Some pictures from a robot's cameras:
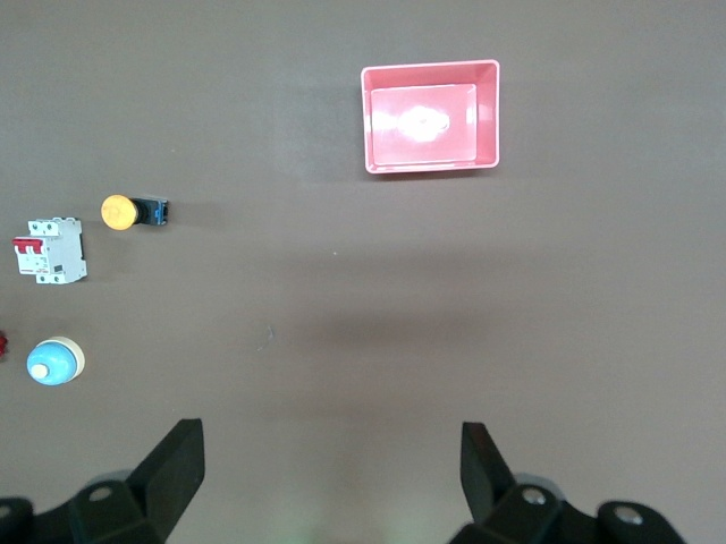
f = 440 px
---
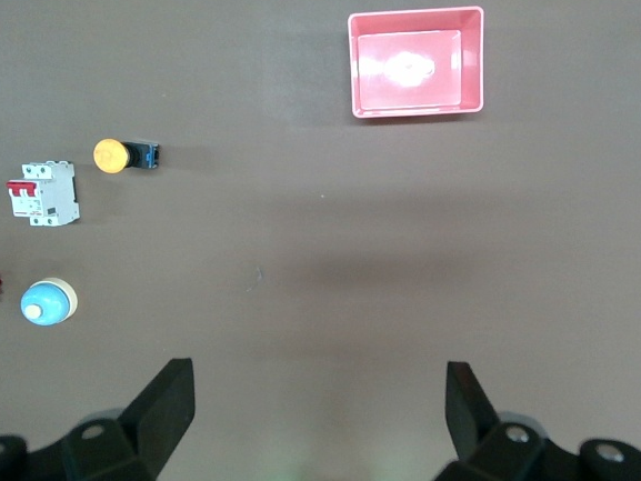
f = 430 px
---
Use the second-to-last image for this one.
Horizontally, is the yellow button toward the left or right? left
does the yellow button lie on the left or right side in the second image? left
